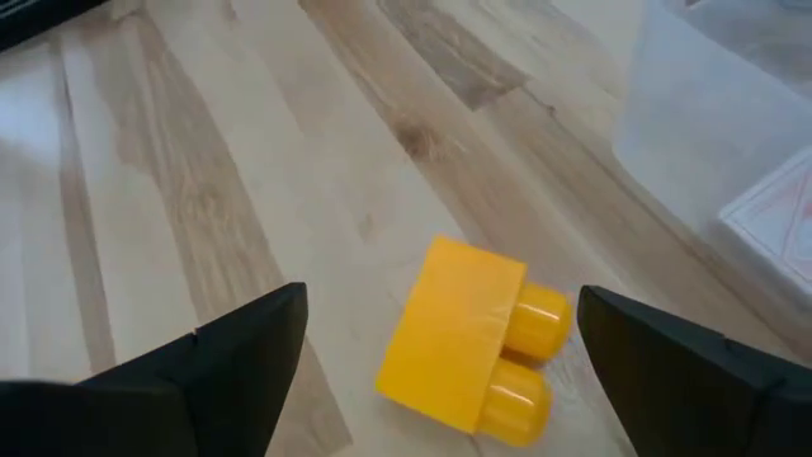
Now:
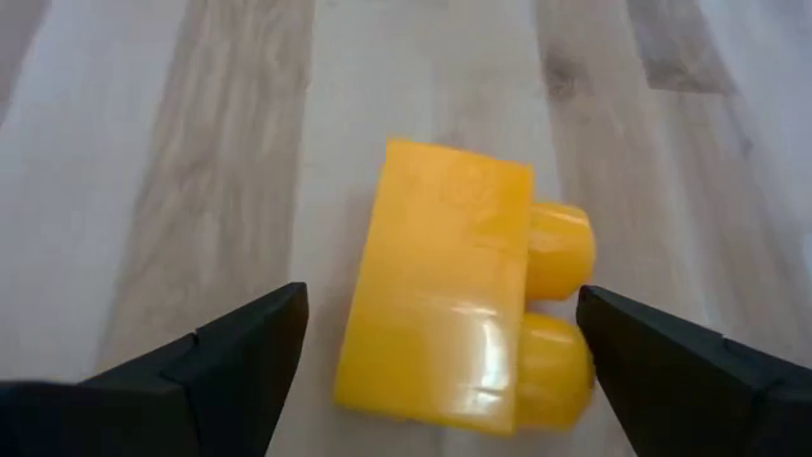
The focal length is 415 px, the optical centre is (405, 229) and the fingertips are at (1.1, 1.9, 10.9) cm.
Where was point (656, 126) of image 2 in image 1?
[488, 133]
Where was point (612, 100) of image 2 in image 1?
[453, 135]
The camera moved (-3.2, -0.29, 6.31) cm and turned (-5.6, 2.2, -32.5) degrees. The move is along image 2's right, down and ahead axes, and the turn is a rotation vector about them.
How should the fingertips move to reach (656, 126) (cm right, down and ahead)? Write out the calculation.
Match in image 1: (488, 133)
Lens distortion: small
With the camera's turn undone = (488, 133) rotated by (5.6, -2.2, 32.5) degrees = (524, 149)
Parallax in x = 524 - 656 = -132 px
Pixels from centre = 524 - 405 = 119 px
Depth = (focal length * move right - pixels from centre * move ahead) / parallax = (415 * (-3.2) - 119 * 6.31) / (-132) = (-1328 - 750.89) / (-132) = -2078.89 / (-132) = 15.7 cm
Right of the camera ~ 9.6 cm
Down from the camera ~ -4.0 cm
Offset = (right, down, depth) - fingertips = (9.6, -4.0, 15.7) - (1.1, 1.9, 10.9) = (8.5, -5.9, 4.8) cm
Between the fingers? no
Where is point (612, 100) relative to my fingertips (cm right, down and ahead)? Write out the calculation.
Match in image 1: (453, 135)
Lens distortion: small
With the camera's turn undone = (453, 135) rotated by (5.6, -2.2, 32.5) degrees = (494, 131)
Parallax in x = 494 - 612 = -118 px
Pixels from centre = 494 - 405 = 89 px
Depth = (focal length * move right - pixels from centre * move ahead) / parallax = (415 * (-3.2) - 89 * 6.31) / (-118) = (-1328 - 561.59) / (-118) = -1889.59 / (-118) = 16.0 cm
Right of the camera = (x - centre x) * depth / focal length = (612 - 405) * 16.0 / 415 = 8.0 cm
Down from the camera = (y - centre y) * depth / focal length = (100 - 229) * 16.0 / 415 = -5.0 cm
Offset = (right, down, depth) - fingertips = (8.0, -5.0, 16.0) - (1.1, 1.9, 10.9) = (6.9, -6.9, 5.1) cm
Between the fingers? no
